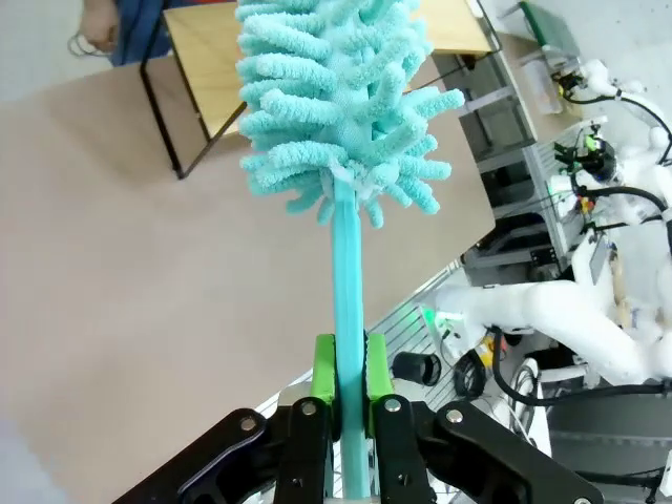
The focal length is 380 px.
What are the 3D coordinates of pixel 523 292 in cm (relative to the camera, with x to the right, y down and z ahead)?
(47.3, 6.2, 91.8)

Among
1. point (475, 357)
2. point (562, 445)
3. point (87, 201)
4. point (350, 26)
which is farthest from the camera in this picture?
point (562, 445)

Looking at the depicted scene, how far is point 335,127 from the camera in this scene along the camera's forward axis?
0.116 metres

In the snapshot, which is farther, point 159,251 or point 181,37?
point 159,251

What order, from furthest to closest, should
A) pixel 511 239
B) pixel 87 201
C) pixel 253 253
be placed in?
pixel 511 239 → pixel 253 253 → pixel 87 201

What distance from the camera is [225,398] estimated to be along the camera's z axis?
559 millimetres

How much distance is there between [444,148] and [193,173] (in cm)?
71.8

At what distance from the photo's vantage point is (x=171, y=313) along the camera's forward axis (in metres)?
0.523

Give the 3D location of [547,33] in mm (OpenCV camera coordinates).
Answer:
(1184, -1366, 1673)

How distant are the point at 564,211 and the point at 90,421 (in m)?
2.397

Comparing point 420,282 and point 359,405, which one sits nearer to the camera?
point 359,405

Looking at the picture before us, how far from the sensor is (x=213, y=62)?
0.419 m

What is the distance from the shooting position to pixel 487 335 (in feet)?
3.872

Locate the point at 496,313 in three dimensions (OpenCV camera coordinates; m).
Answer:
(0.419, 0.123, 0.977)

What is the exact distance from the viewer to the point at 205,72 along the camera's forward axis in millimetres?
412

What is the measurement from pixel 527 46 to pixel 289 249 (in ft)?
7.331

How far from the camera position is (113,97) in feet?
1.580

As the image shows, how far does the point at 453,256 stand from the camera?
3.185ft

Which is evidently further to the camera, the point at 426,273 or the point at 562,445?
the point at 562,445

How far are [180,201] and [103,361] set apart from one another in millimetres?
268

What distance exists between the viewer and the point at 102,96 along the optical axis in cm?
47.0

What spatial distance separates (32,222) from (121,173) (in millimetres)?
156
